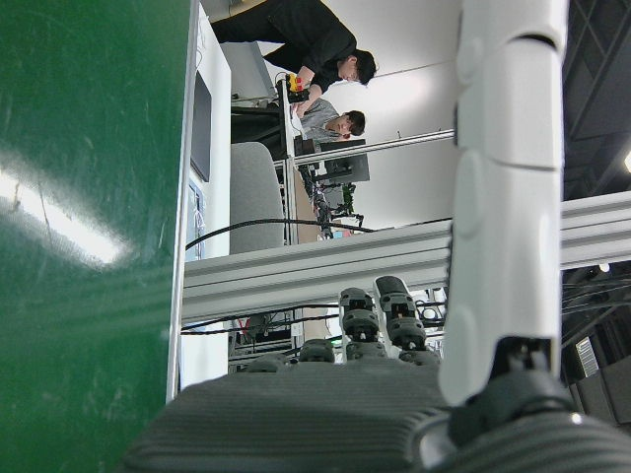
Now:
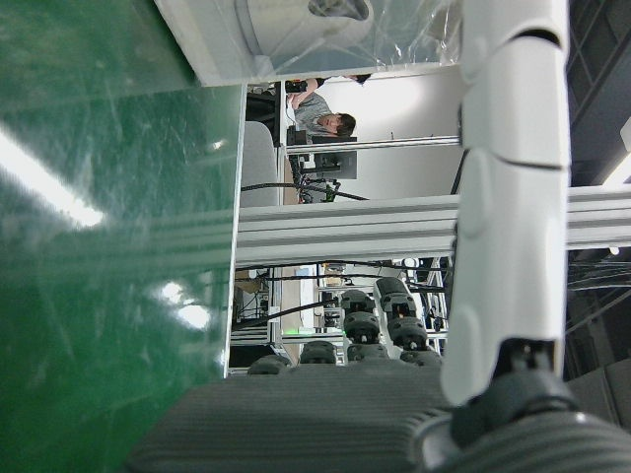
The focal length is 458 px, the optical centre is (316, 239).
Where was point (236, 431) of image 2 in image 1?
on the gripper
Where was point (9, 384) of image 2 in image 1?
out of view
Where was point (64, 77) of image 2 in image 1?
out of view
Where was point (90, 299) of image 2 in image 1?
out of view
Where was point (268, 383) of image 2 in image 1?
on the gripper
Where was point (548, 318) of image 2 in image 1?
on the gripper
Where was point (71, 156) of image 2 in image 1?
out of view
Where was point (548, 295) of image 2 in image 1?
on the gripper
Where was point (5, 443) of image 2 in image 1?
out of view
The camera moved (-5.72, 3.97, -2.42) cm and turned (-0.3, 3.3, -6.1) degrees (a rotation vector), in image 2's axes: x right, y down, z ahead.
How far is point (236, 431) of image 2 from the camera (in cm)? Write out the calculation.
Same point in image 1: it moves with the camera, so can't triangulate
Depth ≈ 7.6 cm
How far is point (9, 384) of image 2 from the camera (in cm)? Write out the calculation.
Same point in image 1: out of view, so can't triangulate
Depth ≈ 10.5 cm
